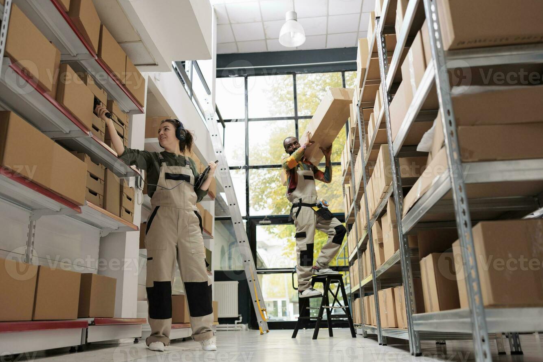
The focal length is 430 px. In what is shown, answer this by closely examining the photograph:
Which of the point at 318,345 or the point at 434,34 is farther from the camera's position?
the point at 318,345

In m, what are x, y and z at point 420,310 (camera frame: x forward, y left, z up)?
(2.12, -0.73, -0.64)

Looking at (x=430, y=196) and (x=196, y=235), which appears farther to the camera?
(x=196, y=235)

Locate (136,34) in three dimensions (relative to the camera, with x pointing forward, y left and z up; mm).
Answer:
(3076, 970, 1053)

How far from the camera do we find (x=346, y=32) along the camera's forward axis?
7862mm

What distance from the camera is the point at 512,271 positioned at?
4.10 ft

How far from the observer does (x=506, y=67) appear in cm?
160

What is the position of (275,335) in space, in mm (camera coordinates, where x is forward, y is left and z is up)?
(4579, -47, -1646)

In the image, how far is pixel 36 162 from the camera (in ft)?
6.12

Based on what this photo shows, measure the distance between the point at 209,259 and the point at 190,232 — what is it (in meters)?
2.77

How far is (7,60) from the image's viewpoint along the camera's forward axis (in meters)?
1.71

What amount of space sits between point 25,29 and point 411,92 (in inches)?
65.2

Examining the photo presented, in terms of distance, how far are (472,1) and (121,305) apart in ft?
9.54

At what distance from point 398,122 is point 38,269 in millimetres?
1815

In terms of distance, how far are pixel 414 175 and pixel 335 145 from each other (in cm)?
627

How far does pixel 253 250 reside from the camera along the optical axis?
730 centimetres

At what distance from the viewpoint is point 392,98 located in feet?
7.86

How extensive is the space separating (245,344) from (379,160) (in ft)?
5.41

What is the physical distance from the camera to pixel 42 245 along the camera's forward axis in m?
2.54

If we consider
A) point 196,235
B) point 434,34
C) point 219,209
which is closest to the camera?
point 434,34

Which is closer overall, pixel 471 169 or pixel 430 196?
pixel 471 169

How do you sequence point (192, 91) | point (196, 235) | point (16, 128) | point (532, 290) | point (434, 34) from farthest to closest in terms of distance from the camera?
point (192, 91), point (196, 235), point (16, 128), point (434, 34), point (532, 290)

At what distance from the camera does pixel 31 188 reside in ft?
6.23
